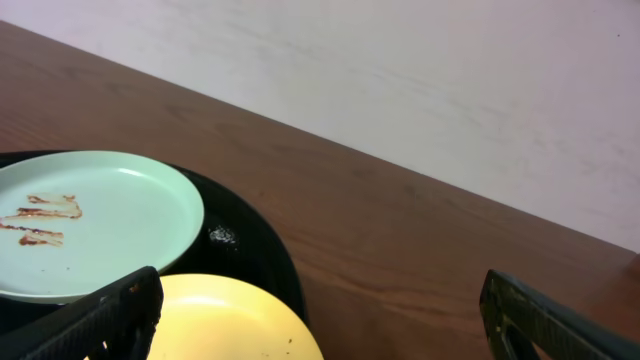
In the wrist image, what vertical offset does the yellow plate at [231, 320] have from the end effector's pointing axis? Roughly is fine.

The yellow plate at [231, 320] is 5 inches down.

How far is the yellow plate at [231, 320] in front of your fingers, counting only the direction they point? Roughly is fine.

About 4 inches along the axis.

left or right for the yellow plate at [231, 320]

Left, that's it.

